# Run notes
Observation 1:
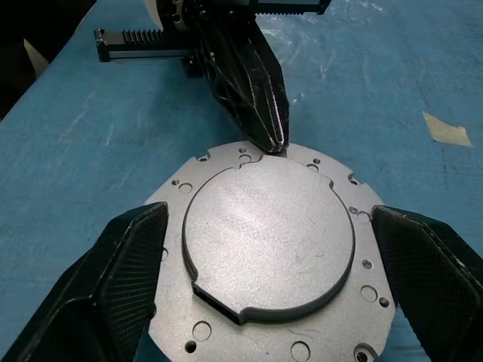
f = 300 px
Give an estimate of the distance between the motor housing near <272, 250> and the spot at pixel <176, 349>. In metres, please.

Approximately 0.036m.

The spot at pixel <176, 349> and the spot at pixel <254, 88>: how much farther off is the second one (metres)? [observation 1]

The gap is 0.050m.

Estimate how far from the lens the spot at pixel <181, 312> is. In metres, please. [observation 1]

About 0.079m from the camera.

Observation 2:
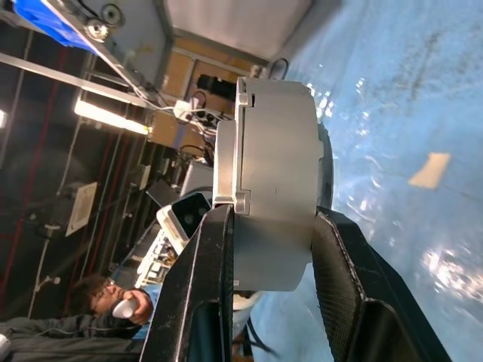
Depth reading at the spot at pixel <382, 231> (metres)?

Looks like 0.206m.

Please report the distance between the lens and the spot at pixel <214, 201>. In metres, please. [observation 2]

Roughly 0.104m from the viewpoint.

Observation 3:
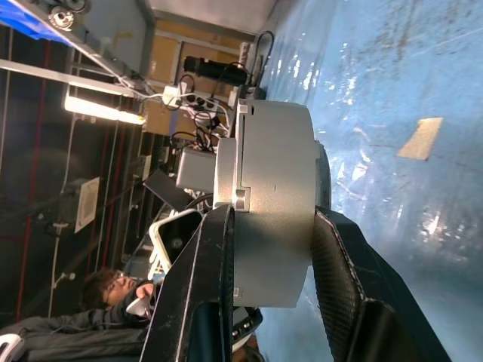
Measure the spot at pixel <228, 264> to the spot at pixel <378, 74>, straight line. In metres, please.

About 0.196m.

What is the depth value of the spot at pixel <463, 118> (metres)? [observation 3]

Looks like 0.134m.

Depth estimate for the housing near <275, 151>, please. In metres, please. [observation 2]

0.096m.

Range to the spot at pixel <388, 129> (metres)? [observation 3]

I'd estimate 0.186m.

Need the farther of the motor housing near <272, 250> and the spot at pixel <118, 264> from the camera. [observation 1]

The more distant is the motor housing near <272, 250>.

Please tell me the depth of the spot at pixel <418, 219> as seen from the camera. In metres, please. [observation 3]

Close to 0.148m.

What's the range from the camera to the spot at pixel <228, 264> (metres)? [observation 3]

I'd estimate 0.071m.

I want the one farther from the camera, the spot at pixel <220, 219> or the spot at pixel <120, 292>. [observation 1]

I'd go with the spot at pixel <220, 219>.

